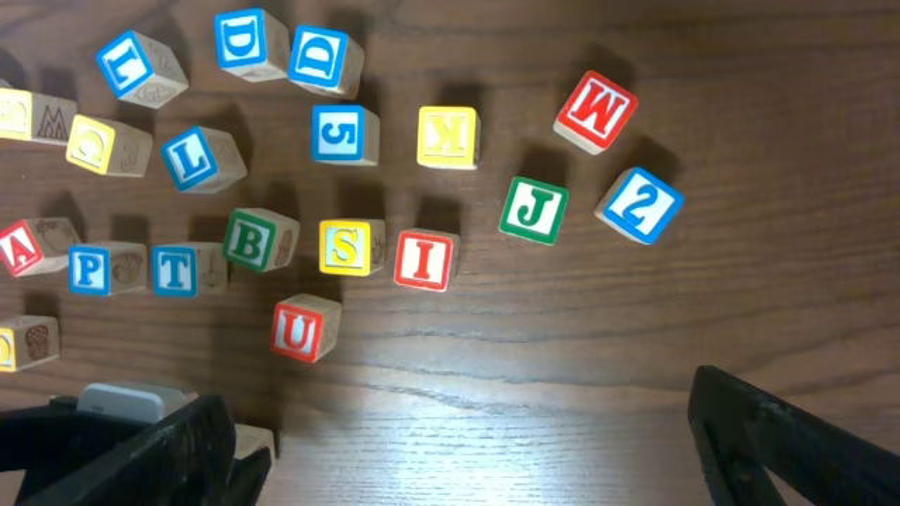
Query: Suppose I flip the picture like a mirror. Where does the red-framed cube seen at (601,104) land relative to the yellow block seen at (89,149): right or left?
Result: left
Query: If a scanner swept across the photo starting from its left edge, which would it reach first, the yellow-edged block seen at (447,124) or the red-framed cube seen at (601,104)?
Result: the yellow-edged block
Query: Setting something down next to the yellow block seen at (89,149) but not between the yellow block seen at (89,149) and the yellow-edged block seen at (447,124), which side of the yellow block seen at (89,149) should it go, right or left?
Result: left
